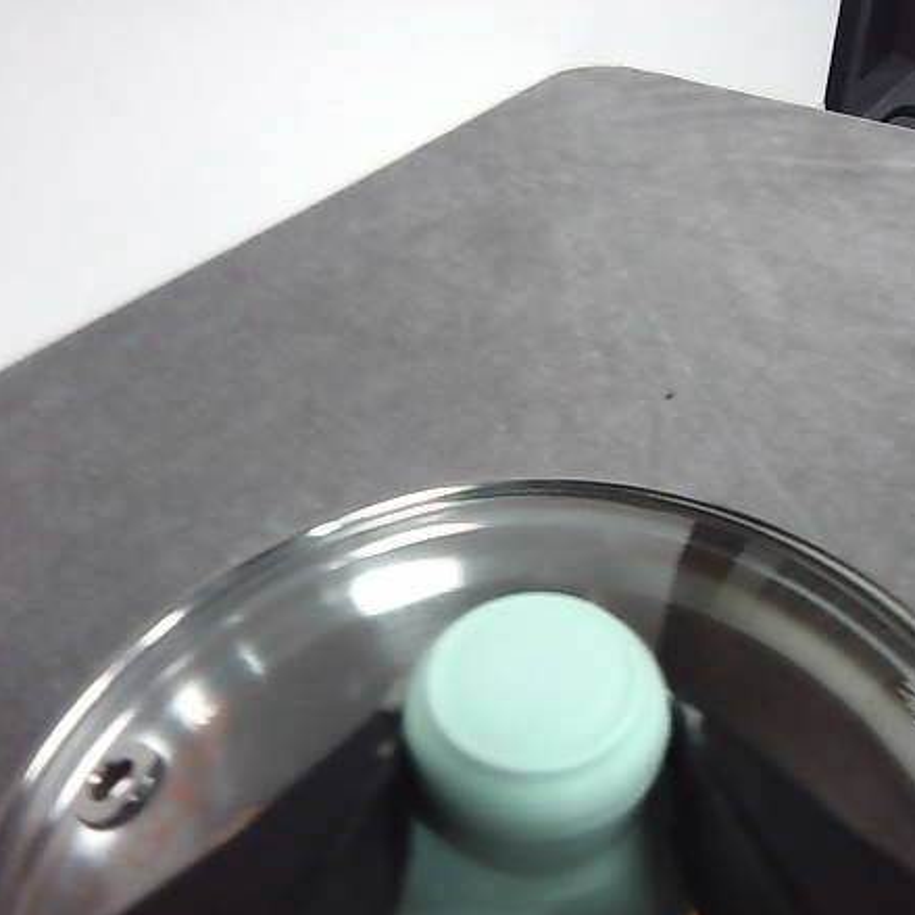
Do you need to move left to be aligned with the lid located at (765, 634)? (Y/N)
=> N
How far does the hand need to go straight ahead to be even with the lid located at (765, 634)? No need to be exact.
=> About 2 in
